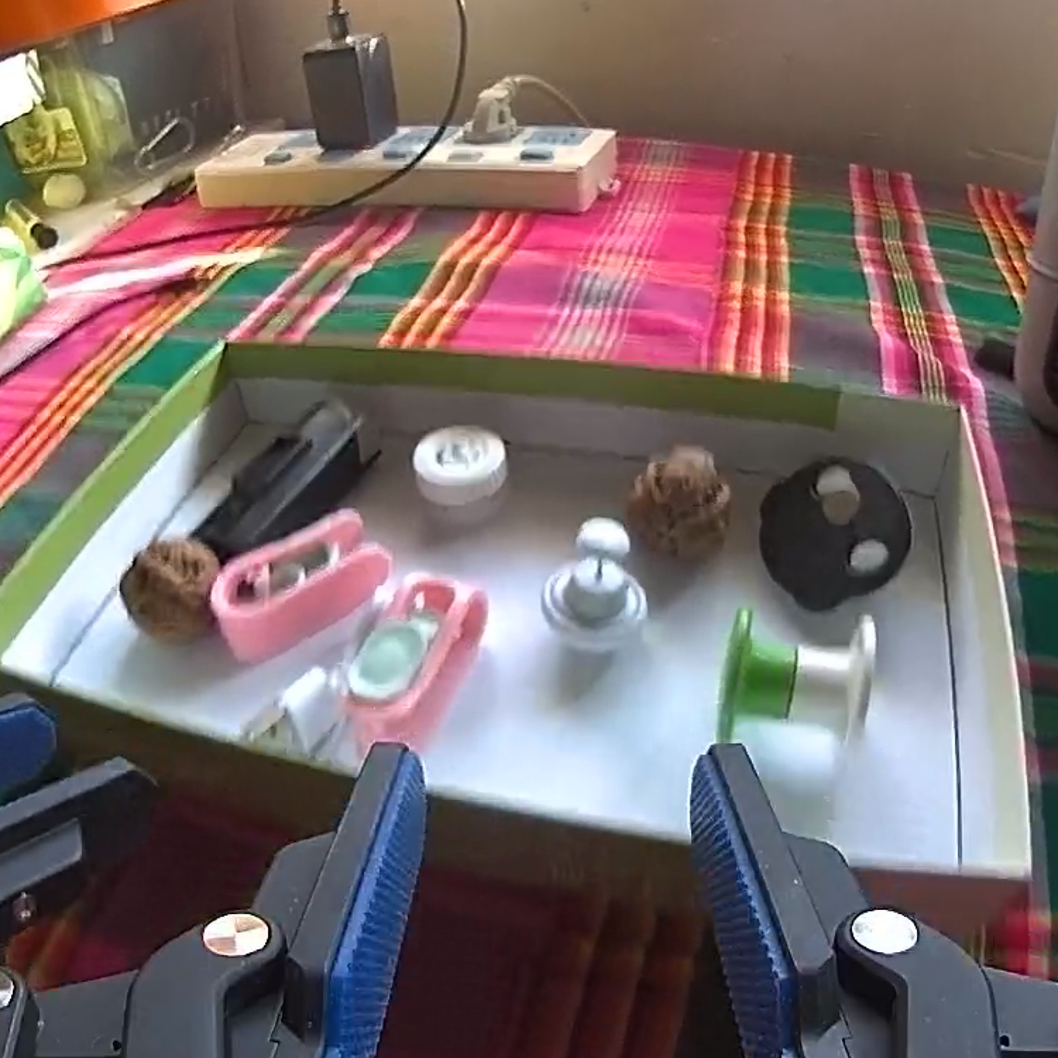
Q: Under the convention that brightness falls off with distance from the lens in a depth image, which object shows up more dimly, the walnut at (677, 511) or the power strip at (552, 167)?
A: the power strip
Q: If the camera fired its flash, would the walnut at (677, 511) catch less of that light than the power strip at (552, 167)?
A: no
